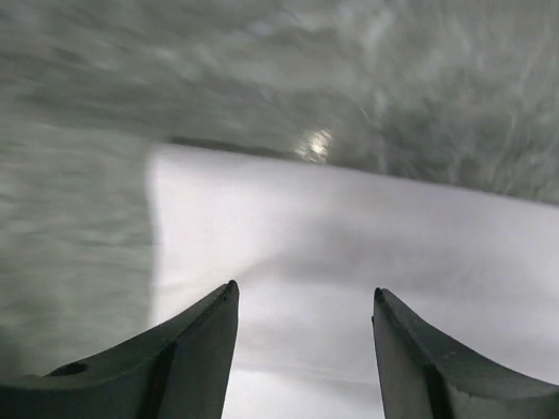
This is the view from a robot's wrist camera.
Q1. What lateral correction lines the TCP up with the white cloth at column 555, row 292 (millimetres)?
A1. right by 125

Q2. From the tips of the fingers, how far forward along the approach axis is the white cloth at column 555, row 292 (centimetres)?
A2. 3.8

